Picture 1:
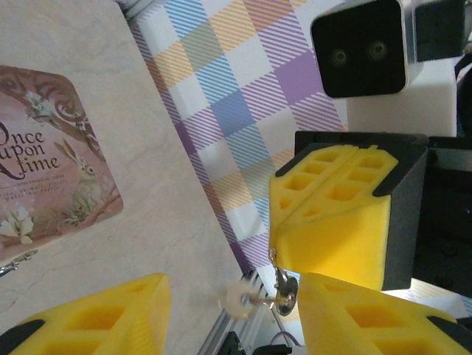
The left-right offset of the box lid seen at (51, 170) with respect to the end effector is 18.0cm left.
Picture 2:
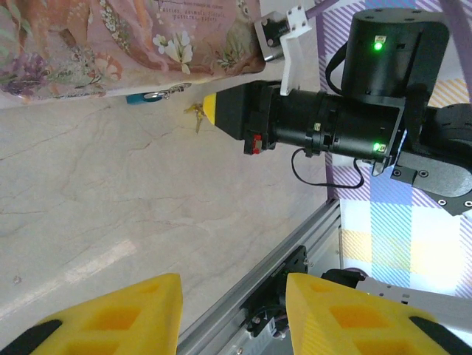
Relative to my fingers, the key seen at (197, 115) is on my left.
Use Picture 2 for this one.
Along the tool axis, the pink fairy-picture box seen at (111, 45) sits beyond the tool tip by 13.2cm.
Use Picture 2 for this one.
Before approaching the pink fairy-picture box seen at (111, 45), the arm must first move 7.7cm left and 6.8cm up.
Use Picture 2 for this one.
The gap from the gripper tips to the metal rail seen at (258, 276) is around 41.0cm.
